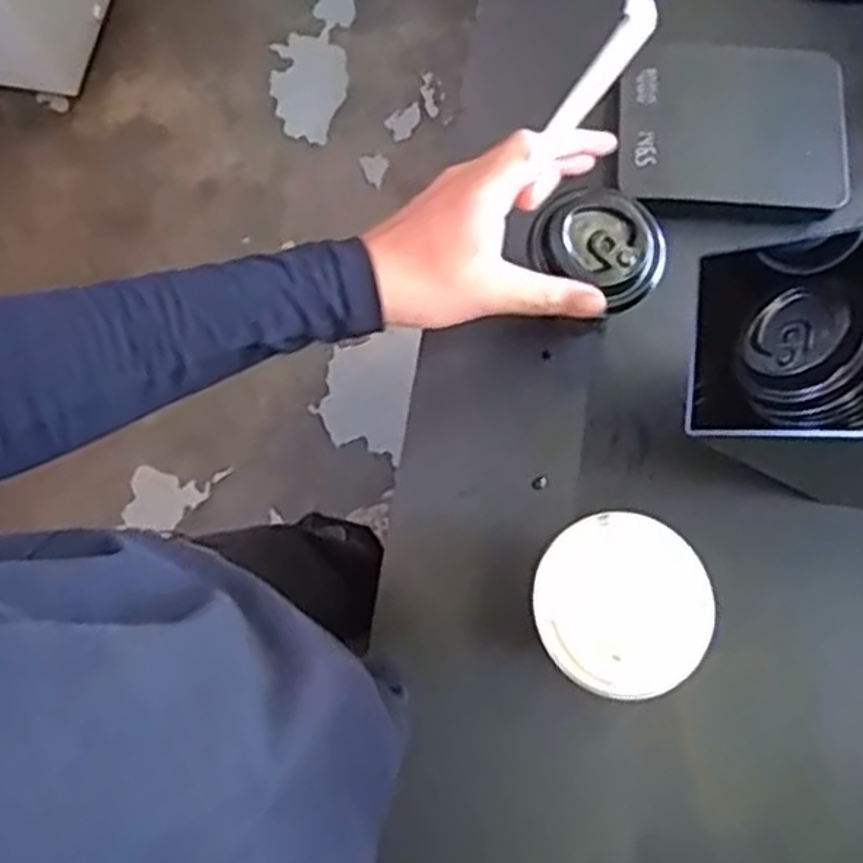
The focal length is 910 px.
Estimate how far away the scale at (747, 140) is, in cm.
66.6
